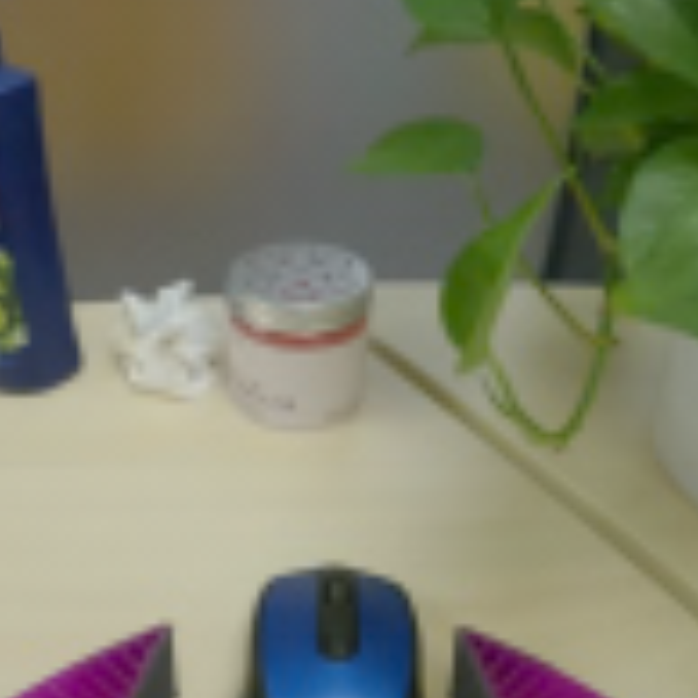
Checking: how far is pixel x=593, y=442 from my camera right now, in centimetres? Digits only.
31.8
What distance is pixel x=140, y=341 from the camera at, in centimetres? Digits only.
31.9
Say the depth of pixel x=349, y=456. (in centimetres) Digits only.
29.8
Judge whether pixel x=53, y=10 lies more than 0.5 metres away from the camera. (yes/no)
no
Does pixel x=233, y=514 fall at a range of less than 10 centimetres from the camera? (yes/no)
no
